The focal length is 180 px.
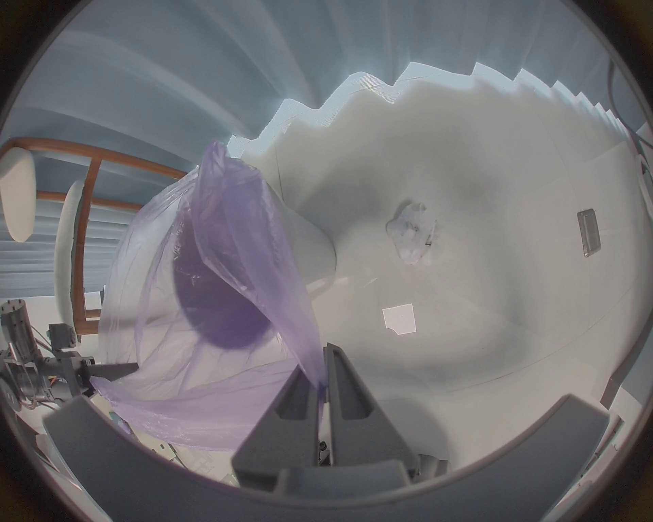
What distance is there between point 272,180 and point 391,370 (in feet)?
1.860

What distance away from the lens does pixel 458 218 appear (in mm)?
305

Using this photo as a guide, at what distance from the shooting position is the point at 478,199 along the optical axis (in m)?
0.289

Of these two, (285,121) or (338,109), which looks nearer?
(338,109)

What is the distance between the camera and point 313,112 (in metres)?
0.414

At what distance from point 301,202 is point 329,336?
12.98 inches

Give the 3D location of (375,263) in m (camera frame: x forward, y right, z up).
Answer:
(0.363, 0.105, -0.004)

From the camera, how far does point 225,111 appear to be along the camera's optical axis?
30.3 centimetres

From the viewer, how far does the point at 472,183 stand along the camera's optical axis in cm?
29.1

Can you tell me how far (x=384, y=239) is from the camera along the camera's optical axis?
35.6 centimetres

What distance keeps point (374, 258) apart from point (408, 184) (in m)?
0.179

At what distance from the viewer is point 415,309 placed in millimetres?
334

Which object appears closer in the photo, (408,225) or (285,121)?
(408,225)

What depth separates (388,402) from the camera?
34.2 centimetres

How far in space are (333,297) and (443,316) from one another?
0.242 m

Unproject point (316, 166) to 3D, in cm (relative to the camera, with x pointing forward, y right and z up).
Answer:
(40.8, -2.3, 23.8)

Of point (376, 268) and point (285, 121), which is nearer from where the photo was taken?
point (376, 268)

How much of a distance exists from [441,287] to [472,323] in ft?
0.362

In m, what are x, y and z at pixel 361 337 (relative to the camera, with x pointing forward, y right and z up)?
(0.370, 0.079, -0.170)

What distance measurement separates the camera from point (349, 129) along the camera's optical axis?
38.1cm

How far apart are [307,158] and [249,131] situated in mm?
191
